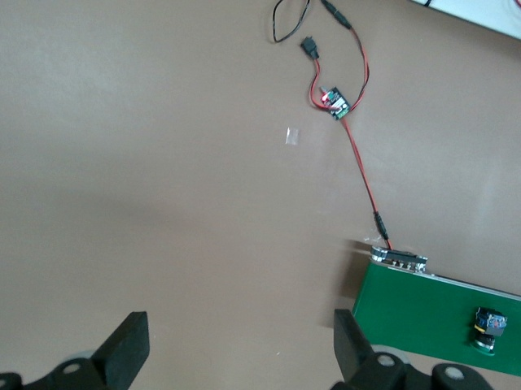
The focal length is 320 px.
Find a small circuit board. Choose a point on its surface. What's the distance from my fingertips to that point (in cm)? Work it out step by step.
Where the fingertips would meet: at (243, 317), depth ≈ 16.4 cm
Small circuit board: at (334, 99), depth ≈ 56.2 cm
Ahead = object depth − fingertip depth = 56.2 − 16.4 = 39.8 cm
Right of the fingertips ≈ 13.7 cm
Down from the fingertips ≈ -24.0 cm
Distance = √(ahead² + right² + down²) = √(39.8² + 13.7² + (-24.0)²) = 48.5 cm
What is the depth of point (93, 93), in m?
0.54
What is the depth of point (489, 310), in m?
0.58
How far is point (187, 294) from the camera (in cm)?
61.3
